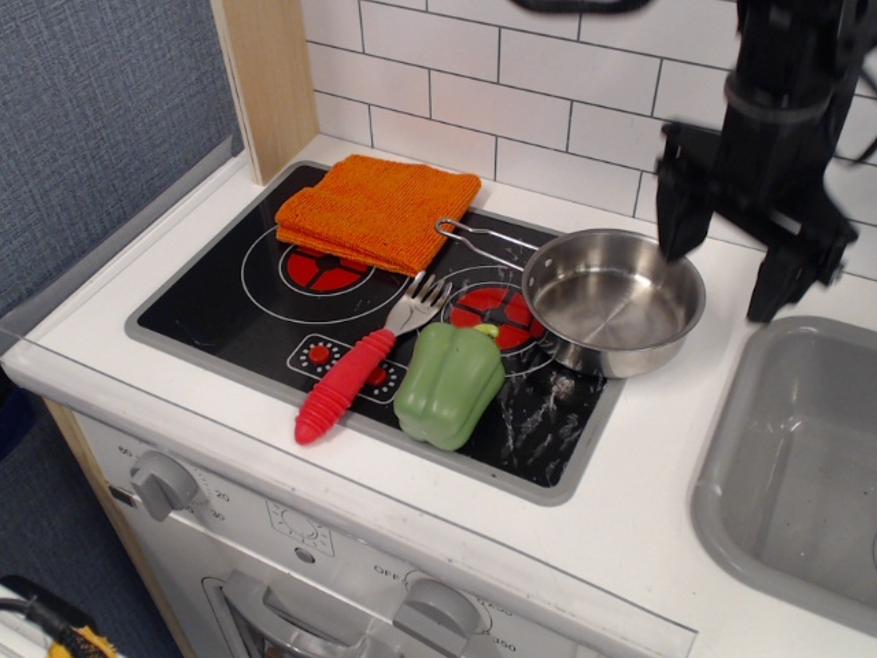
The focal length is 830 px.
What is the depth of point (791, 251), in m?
0.354
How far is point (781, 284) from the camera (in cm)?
36.3
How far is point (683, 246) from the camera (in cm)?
42.4
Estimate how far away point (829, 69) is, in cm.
31.1
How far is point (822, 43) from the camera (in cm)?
30.2
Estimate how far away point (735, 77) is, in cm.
33.2
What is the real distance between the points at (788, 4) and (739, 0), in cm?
1.8
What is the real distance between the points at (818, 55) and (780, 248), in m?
0.083
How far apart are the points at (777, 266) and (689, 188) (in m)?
0.058
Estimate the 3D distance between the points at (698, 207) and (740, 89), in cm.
8.8
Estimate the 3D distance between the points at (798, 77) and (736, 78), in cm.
2.7
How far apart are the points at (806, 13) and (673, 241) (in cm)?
13.5
